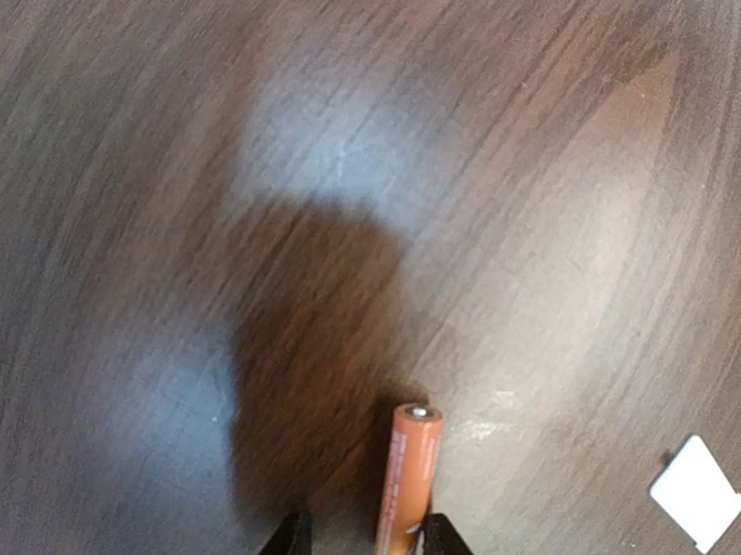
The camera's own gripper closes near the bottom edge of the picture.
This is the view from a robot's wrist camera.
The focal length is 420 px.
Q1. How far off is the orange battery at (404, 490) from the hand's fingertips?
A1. 1.9 cm

